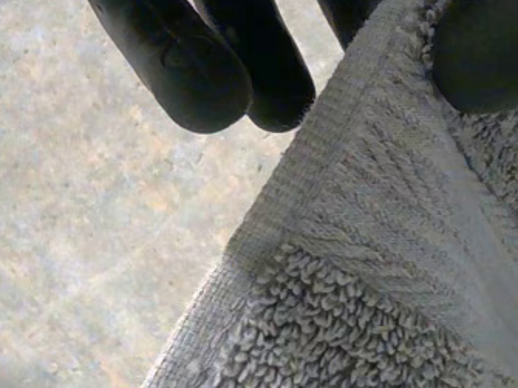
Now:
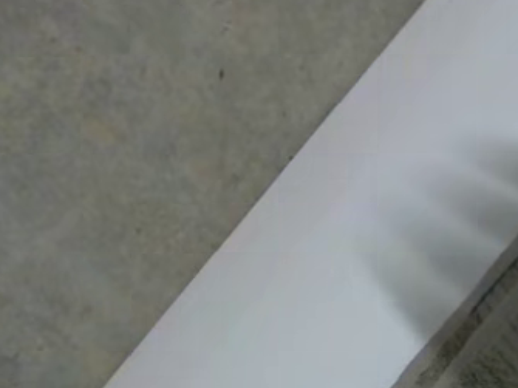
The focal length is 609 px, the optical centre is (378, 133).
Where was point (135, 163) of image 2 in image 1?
[179, 228]
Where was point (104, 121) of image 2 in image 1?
[162, 192]
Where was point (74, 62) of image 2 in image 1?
[149, 143]
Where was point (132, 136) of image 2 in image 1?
[181, 207]
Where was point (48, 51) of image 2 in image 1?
[131, 133]
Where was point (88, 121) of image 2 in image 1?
[150, 190]
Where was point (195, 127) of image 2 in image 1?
[232, 206]
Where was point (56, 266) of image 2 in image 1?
[101, 303]
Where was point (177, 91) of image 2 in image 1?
[222, 176]
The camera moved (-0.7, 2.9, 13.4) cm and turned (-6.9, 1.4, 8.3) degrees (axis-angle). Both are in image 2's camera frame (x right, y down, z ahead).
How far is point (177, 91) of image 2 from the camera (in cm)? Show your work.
In image 1: (222, 176)
Lens distortion: small
With the camera's turn undone = (222, 176) rotated by (6.9, -1.4, -8.3) degrees = (209, 126)
Shift in y = 126 − 91 = 35 px
Pixels from centre = 126 − 133 = -7 px
Depth = (focal length × move down − pixels from centre × move ahead) / shift = (609 × 2.9 − (-7) × 13.4) / 35 = (1766.1 − (-93.8)) / 35 = 1859.9 / 35 = 53.1 cm
